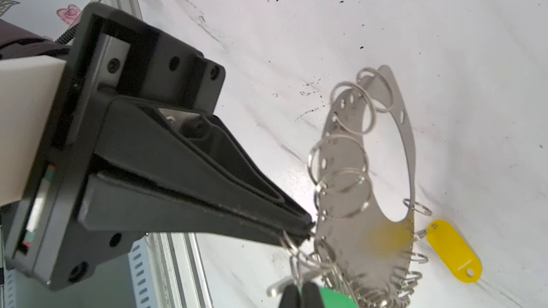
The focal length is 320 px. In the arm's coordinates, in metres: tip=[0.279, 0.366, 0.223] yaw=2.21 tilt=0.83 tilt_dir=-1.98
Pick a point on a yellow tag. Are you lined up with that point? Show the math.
Yellow tag: at (455, 252)
Going straight down, the gripper lands at: (326, 284)
Gap right in the picture ≈ 0.034 m
Gap up in the picture ≈ -0.011 m (measured in the arm's xy plane; from this camera angle, the point appears above the landing spot)
Picture right, in the arm's axes = (cos(yaw), sin(yaw)) = (cos(2.21), sin(2.21)) = (-0.597, 0.803)
Picture up, in the arm's axes = (-sin(yaw), cos(yaw)) = (-0.803, -0.597)
Move = gap right × picture right + gap up × picture up = 0.034 × (-0.597, 0.803) + (-0.011) × (-0.803, -0.597) = (-0.011, 0.034) m
New position = tip + move = (0.279, 0.366) + (-0.011, 0.034) = (0.268, 0.400) m
Length of the move = √((-0.011)² + 0.034²) = 0.036 m
Lined up (within 0.02 m)? 0.036 ≥ 0.02, so no
